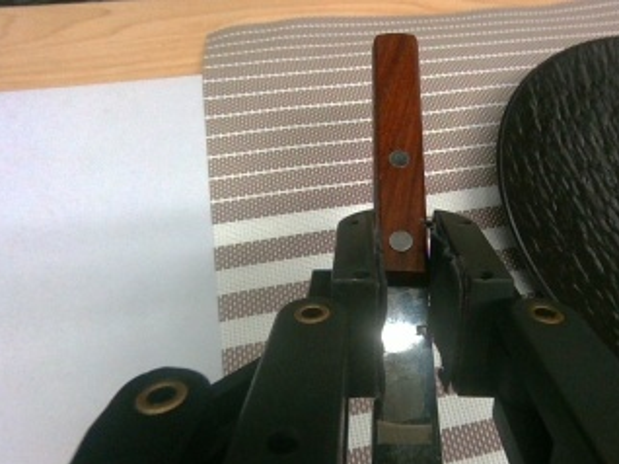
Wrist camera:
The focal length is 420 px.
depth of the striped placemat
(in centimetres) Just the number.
21.4

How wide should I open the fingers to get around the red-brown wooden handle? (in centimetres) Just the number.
1.3

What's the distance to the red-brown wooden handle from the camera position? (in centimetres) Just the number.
11.6

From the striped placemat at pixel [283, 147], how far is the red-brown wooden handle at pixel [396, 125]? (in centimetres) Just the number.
11.1

